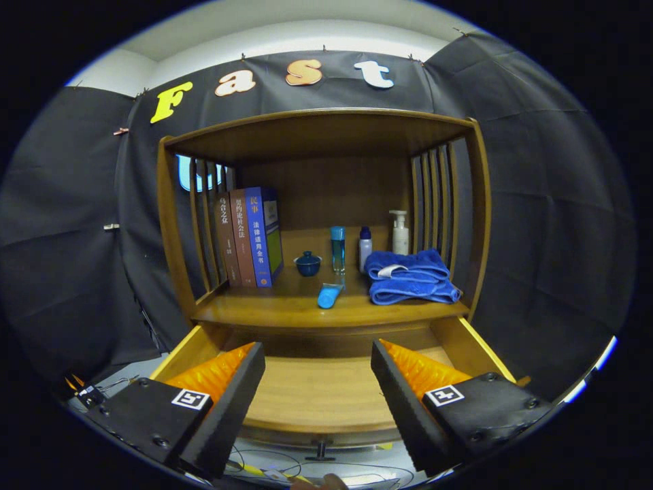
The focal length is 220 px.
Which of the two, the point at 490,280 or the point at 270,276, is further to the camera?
the point at 490,280

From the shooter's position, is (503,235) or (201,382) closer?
(201,382)

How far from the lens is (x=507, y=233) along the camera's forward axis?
2.266ft

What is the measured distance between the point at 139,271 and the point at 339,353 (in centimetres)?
129.3

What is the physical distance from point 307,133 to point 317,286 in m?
0.38

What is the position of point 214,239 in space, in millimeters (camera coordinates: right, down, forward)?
(-270, -18, 493)

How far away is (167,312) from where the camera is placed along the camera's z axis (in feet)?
3.52

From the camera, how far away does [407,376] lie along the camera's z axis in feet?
0.29

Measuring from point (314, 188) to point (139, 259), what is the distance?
1.17m

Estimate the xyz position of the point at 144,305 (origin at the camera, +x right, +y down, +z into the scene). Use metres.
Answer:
(-1.140, 0.425, 0.999)

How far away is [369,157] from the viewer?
24.23 inches

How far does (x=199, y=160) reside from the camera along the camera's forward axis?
0.44m

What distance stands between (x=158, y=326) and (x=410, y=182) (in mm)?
1629

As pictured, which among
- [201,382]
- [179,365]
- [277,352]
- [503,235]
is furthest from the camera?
[503,235]

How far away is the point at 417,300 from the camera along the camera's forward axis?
377mm

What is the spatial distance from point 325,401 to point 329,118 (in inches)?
21.05

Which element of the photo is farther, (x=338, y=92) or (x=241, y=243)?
(x=338, y=92)

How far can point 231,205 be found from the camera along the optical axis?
18.55 inches

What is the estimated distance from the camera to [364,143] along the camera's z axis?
1.585ft

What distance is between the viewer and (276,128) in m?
0.35

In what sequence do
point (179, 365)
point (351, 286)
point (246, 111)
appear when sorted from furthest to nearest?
point (246, 111), point (351, 286), point (179, 365)

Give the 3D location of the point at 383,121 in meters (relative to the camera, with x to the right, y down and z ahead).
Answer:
(0.104, -0.254, 0.331)

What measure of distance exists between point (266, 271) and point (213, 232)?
6.95 inches
